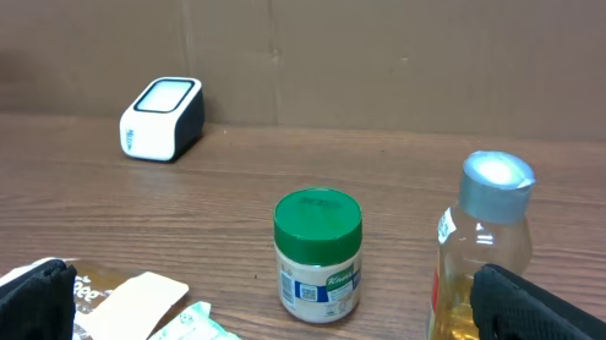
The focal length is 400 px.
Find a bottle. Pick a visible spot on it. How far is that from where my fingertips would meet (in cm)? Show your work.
Where the fingertips would meet: pixel (282, 283), depth ≈ 9.5 cm
Bottle: pixel (484, 229), depth ≈ 18.9 cm
Ahead = object depth − fingertip depth = 18.9 − 9.5 = 9.4 cm
Right of the fingertips ≈ 9.7 cm
Down from the fingertips ≈ 0.9 cm
Straight-line distance = √(ahead² + right² + down²) = √(9.4² + 9.7² + 0.9²) = 13.5 cm
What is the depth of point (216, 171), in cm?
53.2
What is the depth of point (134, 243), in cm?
40.3
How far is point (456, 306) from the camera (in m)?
0.21
